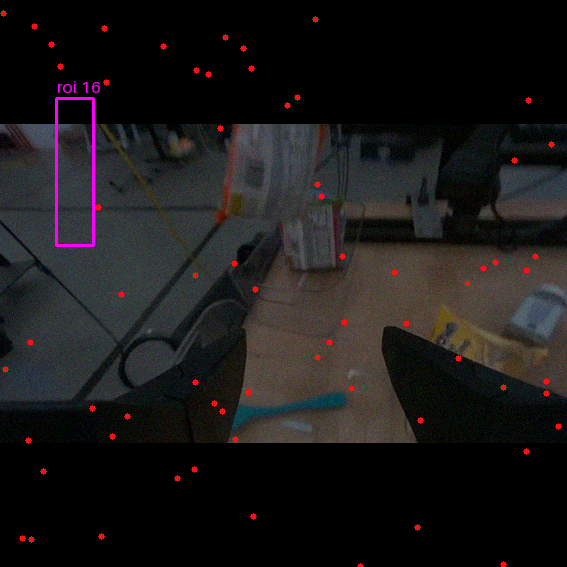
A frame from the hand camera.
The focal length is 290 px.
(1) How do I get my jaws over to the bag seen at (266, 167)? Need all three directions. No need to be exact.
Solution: Left by 1 inch, then up by 3 inches, then forward by 9 inches
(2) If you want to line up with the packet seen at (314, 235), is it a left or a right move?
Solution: Right
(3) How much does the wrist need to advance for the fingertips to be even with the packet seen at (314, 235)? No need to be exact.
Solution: Around 16 inches
